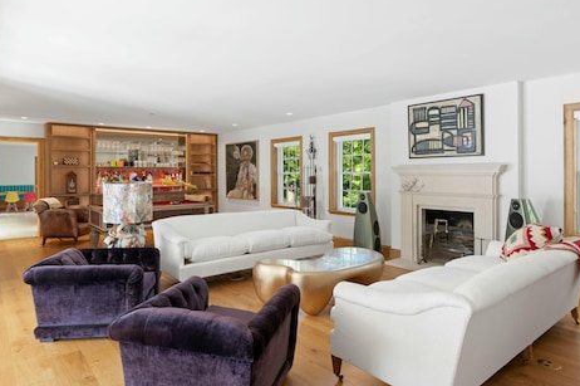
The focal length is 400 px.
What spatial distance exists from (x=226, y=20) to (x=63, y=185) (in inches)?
276

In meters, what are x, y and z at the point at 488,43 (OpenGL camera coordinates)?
(1.65, 1.25, -3.35)

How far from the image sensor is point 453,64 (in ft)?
13.1

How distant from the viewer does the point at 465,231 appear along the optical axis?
5500 mm

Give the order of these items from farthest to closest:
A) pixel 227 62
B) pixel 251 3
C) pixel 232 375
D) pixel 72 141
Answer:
1. pixel 72 141
2. pixel 227 62
3. pixel 251 3
4. pixel 232 375

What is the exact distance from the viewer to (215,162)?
404 inches

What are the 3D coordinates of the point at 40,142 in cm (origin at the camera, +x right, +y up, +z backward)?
(-519, 105, -806)

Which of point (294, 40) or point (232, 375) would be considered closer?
point (232, 375)

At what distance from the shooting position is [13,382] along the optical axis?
246 centimetres

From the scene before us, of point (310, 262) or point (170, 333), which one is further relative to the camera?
point (310, 262)

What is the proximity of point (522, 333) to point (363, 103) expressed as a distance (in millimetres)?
4193

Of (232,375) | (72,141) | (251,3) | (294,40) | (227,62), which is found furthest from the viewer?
(72,141)

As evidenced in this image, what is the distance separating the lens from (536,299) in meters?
2.63

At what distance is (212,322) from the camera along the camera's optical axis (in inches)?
72.7

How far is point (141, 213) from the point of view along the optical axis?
138 inches

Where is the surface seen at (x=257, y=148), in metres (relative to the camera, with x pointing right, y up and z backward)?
(-0.73, 0.99, -8.90)

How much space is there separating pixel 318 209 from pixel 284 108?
2087 millimetres

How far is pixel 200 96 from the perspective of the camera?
5.41m

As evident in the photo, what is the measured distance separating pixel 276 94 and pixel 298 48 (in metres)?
2.01

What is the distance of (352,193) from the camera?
7.13m

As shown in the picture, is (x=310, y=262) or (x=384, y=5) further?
(x=310, y=262)

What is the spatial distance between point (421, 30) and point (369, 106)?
130 inches

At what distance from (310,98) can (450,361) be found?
14.3ft
